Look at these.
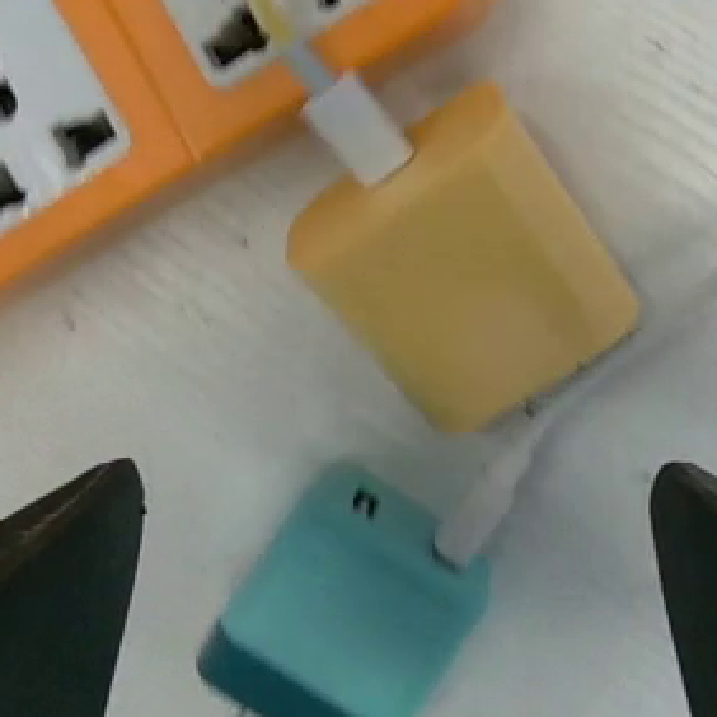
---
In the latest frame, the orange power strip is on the left.
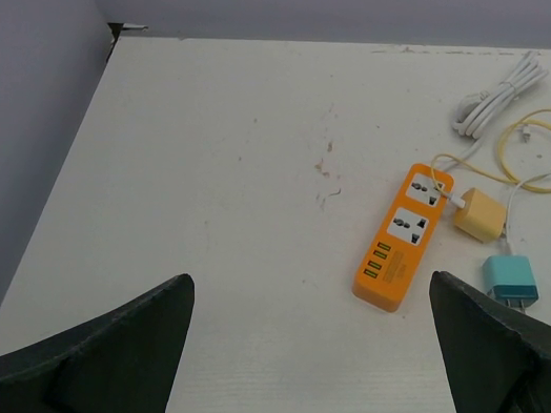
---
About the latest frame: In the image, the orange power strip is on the right.
